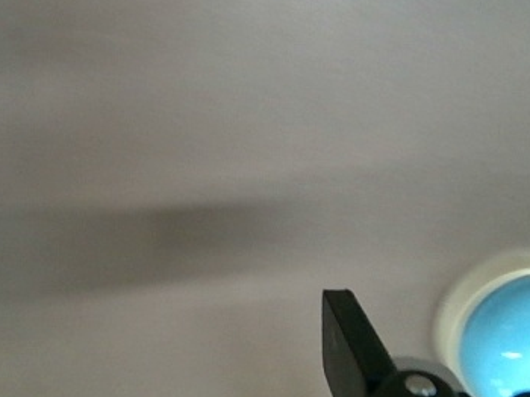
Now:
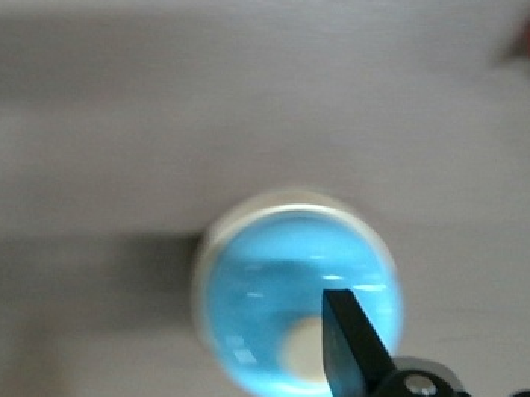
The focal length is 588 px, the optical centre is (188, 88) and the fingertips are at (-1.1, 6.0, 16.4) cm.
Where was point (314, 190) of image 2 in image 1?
out of view
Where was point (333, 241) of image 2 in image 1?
out of view
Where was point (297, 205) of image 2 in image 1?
[529, 270]
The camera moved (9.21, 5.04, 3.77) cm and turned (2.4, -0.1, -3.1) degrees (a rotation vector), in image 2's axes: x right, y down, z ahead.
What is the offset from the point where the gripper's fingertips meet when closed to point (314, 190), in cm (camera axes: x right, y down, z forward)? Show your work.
Match in image 1: out of view, so can't triangulate
Depth by eye ≈ 19.1 cm
Right of the camera = (x - centre x) × depth / focal length = (314 - 188) × 19.1 / 588 = 4.1 cm
Down from the camera = (y - centre y) × depth / focal length = (190 - 88) × 19.1 / 588 = 3.3 cm
From the fingertips = (right, down, depth) - fingertips = (4.1, 3.3, 19.1) - (-1.1, 6.0, 16.4) = (5.2, -2.7, 2.7) cm
Between the fingers? no
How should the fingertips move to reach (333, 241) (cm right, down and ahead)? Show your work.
Match in image 1: out of view, so can't triangulate
Depth by eye ≈ 16.7 cm
Right of the camera = (x - centre x) × depth / focal length = (333 - 188) × 16.7 / 588 = 4.1 cm
Down from the camera = (y - centre y) × depth / focal length = (241 - 88) × 16.7 / 588 = 4.3 cm
From the fingertips = (right, down, depth) - fingertips = (4.1, 4.3, 16.7) - (-1.1, 6.0, 16.4) = (5.2, -1.7, 0.3) cm
Between the fingers? no
